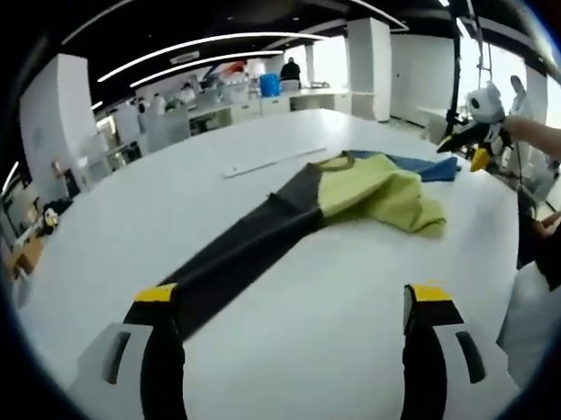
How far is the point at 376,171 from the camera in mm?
377

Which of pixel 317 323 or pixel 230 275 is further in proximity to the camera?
pixel 230 275

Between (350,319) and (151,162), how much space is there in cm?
84.7

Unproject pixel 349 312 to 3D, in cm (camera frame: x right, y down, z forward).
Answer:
(7.3, 11.1, 17.4)

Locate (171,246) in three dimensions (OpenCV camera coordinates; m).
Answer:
(-0.182, 0.061, 0.278)

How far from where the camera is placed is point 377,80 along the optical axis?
10.216 feet

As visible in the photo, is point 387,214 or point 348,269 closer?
point 348,269

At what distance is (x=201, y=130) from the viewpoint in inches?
153.51

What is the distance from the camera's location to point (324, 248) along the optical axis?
24.9 cm

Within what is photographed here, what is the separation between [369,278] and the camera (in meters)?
0.202

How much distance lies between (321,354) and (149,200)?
491 mm

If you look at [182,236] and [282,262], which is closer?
[282,262]

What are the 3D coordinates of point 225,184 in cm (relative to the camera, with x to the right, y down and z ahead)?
(-12.3, -5.6, 41.4)

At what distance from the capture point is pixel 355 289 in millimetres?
195

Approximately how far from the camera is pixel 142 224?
1.094 feet

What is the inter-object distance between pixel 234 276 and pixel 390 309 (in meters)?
0.189

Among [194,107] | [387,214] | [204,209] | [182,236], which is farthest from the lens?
[194,107]

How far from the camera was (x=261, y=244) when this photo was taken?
0.248 meters

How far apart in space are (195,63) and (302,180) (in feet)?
21.801

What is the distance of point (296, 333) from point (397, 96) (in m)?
5.428

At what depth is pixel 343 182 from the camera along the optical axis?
0.360 metres

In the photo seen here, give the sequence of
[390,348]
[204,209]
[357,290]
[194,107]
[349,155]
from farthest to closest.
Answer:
[194,107] → [349,155] → [204,209] → [357,290] → [390,348]

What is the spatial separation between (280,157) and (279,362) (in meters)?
0.454
